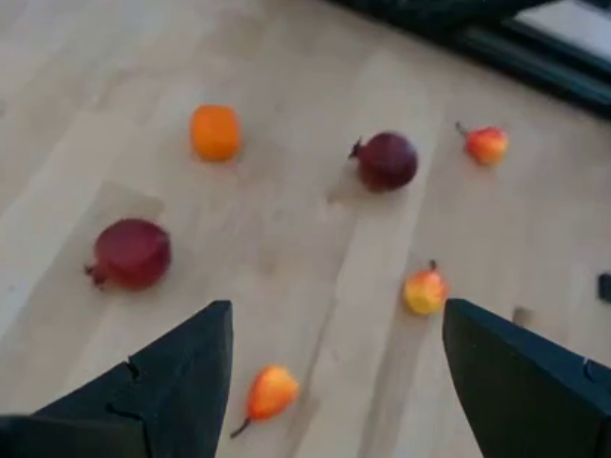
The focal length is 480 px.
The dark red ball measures 5 centimetres across.
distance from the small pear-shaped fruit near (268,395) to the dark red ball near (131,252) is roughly 12 centimetres
